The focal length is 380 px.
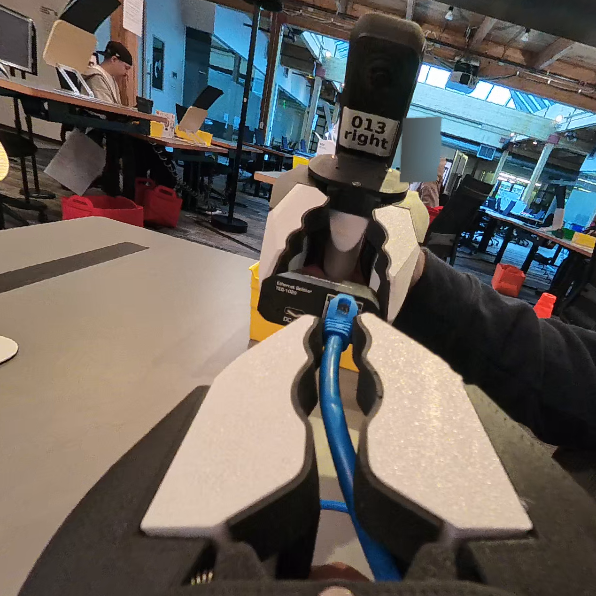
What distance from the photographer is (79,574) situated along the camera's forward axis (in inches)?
2.18

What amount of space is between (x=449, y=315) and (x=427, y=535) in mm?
300

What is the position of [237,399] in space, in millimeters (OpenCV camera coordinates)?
(-14, 25, 89)

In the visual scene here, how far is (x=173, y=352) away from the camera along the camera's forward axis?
0.465 meters

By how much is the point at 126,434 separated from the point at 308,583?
33.0 cm

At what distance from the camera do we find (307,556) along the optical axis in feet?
0.792

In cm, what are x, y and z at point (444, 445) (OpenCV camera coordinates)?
(3.0, 3.1, 7.1)

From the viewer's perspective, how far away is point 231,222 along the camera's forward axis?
404.3 centimetres

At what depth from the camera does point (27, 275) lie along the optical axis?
1.918 ft

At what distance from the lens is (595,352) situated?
0.331 metres

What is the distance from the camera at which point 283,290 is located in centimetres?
17.0

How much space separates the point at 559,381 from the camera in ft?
1.056

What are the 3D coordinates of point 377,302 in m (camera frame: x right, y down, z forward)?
(0.038, 0.004, 0.175)

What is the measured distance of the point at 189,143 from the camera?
3.415 m
